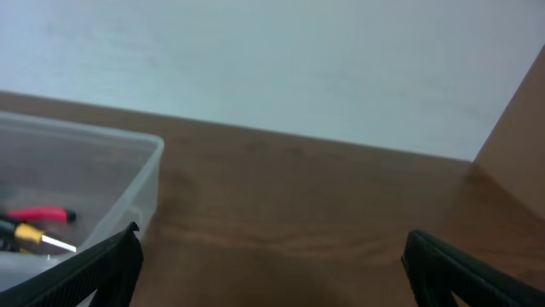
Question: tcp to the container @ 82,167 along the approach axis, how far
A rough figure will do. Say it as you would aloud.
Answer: Twenty-three centimetres.

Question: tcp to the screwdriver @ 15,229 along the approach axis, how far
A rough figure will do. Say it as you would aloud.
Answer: Fourteen centimetres.

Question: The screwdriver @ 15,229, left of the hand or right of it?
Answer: Left.

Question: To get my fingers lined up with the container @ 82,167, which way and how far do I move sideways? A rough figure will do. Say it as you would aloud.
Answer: Left twenty-four centimetres.

